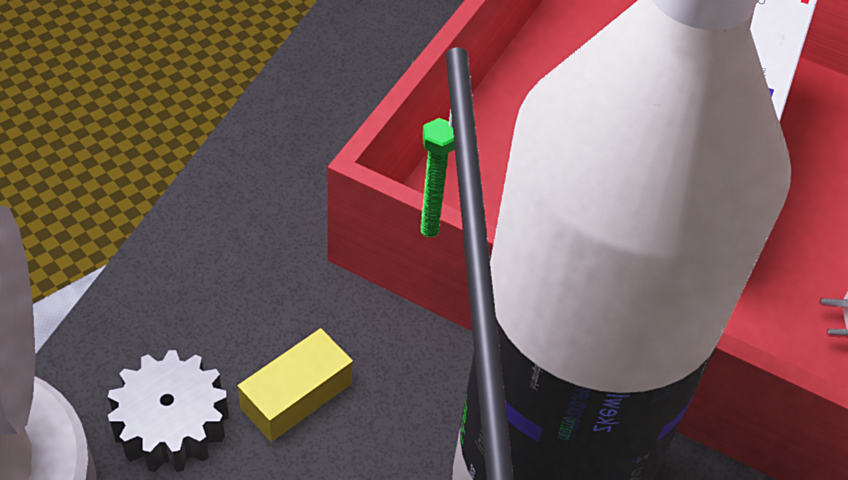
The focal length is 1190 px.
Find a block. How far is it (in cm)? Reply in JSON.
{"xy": [295, 384], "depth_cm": 55.9}
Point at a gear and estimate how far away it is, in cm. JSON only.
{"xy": [168, 411], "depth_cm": 54.7}
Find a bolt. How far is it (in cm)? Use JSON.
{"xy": [436, 173], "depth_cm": 29.1}
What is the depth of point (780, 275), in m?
0.642
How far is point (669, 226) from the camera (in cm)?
34.6
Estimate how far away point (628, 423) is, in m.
0.429
